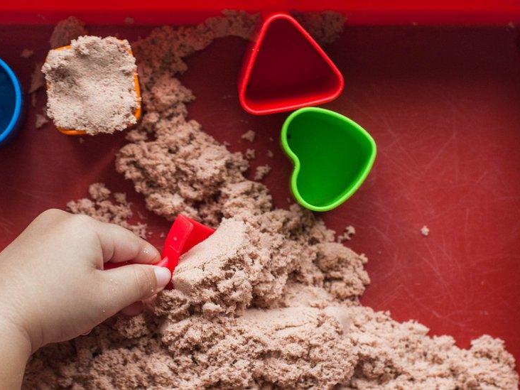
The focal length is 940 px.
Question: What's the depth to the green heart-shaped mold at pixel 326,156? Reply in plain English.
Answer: The estimated depth of the green heart-shaped mold at pixel 326,156 from the camera is 51.1 cm.

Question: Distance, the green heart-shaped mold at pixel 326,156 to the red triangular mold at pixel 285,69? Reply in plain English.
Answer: A string stretched from the green heart-shaped mold at pixel 326,156 to the red triangular mold at pixel 285,69 would measure 5.3 cm.

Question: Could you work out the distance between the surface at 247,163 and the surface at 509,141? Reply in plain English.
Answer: Going straight from the surface at 247,163 to the surface at 509,141 covers 14.8 cm.

